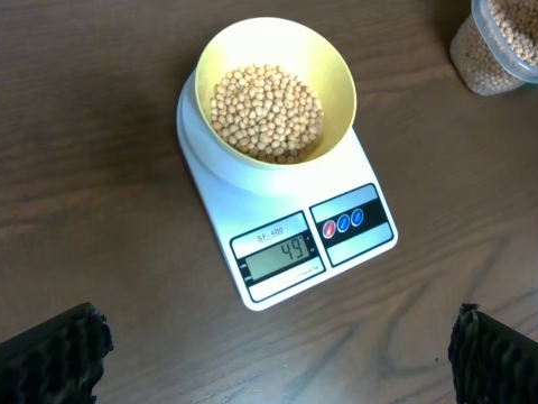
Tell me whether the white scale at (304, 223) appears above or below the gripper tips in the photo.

above

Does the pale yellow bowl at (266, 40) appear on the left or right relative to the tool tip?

left

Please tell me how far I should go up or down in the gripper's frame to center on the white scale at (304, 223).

down 7.9 cm

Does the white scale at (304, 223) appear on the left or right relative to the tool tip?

right

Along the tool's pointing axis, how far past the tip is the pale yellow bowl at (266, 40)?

24.5 cm

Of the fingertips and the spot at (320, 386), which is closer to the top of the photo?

the fingertips

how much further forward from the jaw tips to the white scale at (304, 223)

19.8 cm

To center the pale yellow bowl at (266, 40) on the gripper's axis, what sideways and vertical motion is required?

left 1.3 cm; up 6.1 cm

